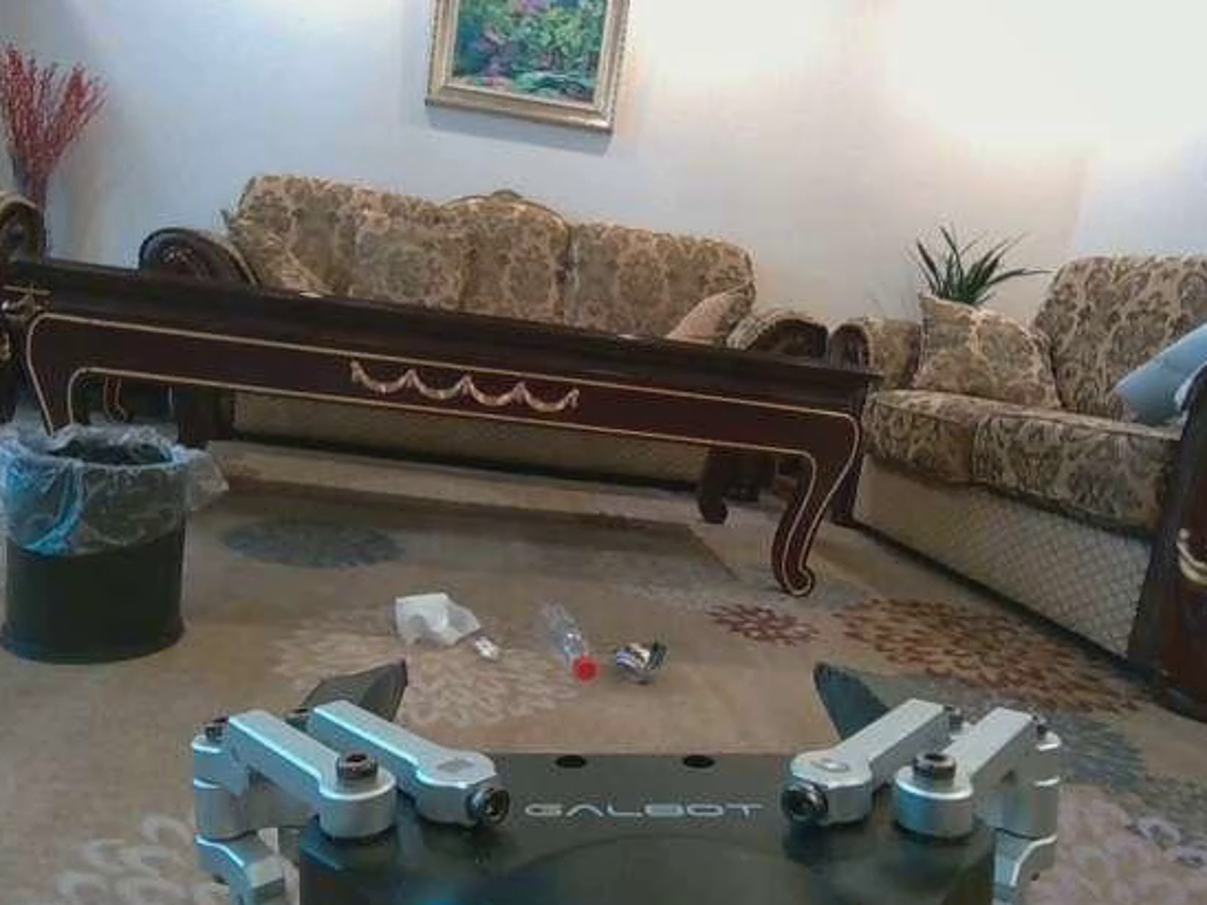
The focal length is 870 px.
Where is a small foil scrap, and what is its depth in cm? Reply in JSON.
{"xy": [637, 661], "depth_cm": 128.2}
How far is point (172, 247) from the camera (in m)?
2.701
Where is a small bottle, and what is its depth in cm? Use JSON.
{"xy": [560, 628], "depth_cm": 133.8}
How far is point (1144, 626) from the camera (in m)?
1.527
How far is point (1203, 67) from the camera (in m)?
3.343
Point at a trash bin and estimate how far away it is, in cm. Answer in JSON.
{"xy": [89, 507], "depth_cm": 106.9}
